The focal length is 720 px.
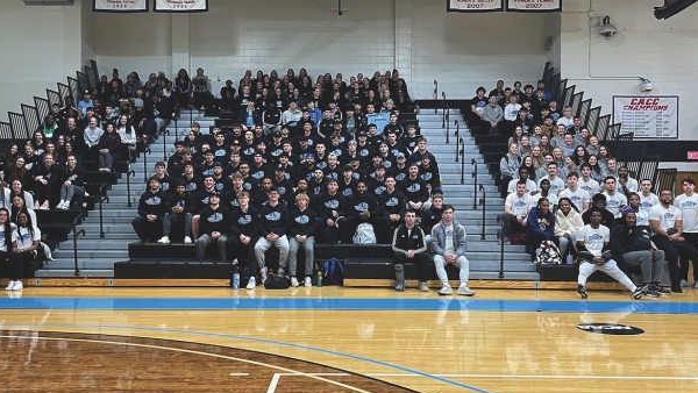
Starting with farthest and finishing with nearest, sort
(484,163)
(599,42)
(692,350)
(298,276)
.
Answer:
(599,42)
(484,163)
(298,276)
(692,350)

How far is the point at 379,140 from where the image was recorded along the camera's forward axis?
15.3m

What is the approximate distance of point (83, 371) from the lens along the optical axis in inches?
243

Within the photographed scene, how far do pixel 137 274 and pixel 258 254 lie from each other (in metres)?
1.98

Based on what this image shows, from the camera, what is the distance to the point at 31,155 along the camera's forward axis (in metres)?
14.4

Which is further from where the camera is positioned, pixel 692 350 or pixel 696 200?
pixel 696 200

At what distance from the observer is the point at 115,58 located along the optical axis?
21.6 m

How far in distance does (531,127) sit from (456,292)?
23.3ft

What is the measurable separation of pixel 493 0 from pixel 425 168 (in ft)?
17.4

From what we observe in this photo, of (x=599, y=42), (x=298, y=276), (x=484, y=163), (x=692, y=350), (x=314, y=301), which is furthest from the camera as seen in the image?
(x=599, y=42)

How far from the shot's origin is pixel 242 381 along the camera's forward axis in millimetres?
5878

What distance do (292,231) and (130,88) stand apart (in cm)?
986

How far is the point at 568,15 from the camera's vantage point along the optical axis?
20.3 meters

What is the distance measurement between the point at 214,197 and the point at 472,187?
600 centimetres

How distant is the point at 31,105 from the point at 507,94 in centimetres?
1319

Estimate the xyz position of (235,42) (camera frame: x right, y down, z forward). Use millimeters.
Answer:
(-3436, -4668, 21744)

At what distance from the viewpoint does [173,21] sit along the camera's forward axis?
845 inches

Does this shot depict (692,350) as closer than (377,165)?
Yes

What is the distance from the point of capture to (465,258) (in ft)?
38.2

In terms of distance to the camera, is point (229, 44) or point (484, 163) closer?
point (484, 163)

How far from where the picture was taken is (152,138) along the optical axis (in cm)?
1771

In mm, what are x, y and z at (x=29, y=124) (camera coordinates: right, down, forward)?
(-8807, -1973, 19764)

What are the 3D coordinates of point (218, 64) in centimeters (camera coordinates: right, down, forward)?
(-396, -399, 2172)
